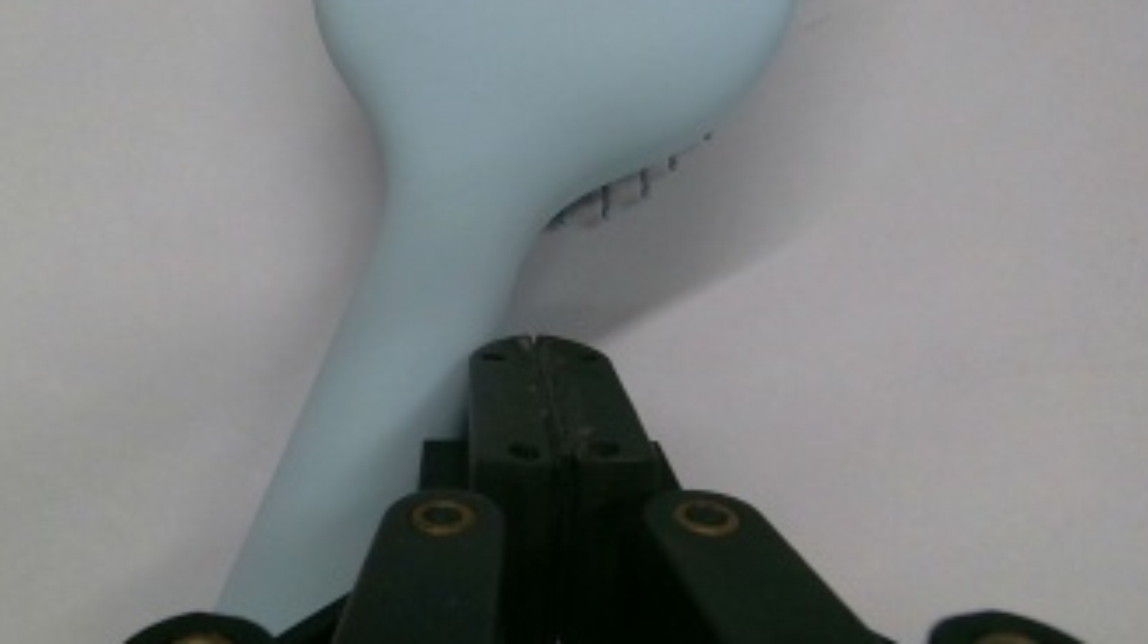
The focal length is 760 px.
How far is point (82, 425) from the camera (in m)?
0.127
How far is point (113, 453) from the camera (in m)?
0.126
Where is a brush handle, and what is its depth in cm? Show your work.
Location: (428, 306)
Opposite edges: (316, 384), (442, 436)
Span in the image = √((442 − 316)² + (436 − 384)²) = 136 px
Actual span ≈ 1.7 cm
Distance from the camera = focal length × actual span ÷ span in the image = 760 × 1.7 ÷ 136 = 9.5 cm
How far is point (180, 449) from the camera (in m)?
0.126
